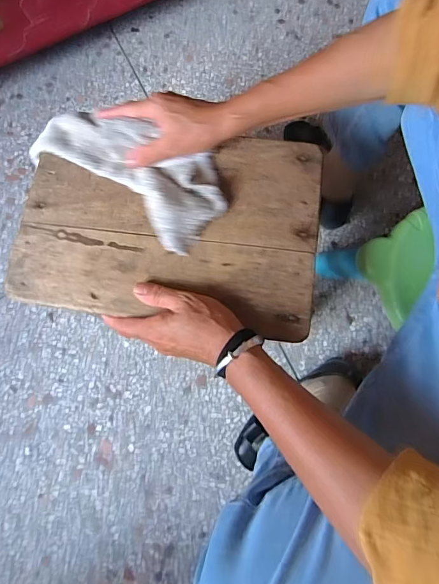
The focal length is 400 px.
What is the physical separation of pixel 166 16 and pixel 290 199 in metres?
0.699

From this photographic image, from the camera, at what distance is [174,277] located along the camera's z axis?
0.409m

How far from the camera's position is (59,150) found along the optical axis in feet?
1.350

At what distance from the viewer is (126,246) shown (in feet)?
1.364

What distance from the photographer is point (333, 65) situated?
329 millimetres

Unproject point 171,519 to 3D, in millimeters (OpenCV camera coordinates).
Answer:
(-75, 341, 726)

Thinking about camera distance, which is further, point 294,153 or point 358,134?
point 358,134

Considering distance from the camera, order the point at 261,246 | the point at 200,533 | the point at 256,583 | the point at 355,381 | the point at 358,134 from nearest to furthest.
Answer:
the point at 256,583, the point at 261,246, the point at 358,134, the point at 355,381, the point at 200,533

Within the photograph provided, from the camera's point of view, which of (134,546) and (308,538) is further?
(134,546)

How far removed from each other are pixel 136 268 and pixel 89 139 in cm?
14.9

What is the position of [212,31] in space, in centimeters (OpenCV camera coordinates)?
(-1.6, -59.6, 80.9)

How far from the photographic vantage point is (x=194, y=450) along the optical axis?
73.5cm

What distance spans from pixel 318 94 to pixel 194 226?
17.4 centimetres

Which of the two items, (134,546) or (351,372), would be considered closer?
(351,372)

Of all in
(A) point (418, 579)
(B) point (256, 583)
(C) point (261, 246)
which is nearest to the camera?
(A) point (418, 579)

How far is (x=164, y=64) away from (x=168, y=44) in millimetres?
52

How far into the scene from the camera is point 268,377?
13.71 inches

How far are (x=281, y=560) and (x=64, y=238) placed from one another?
0.334 m

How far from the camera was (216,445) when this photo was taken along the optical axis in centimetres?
73.1

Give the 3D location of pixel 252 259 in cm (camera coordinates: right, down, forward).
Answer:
(3.4, -4.0, 40.8)

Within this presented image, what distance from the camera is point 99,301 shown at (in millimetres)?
412

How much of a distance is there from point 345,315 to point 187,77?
58.7cm

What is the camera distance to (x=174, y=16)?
812 millimetres
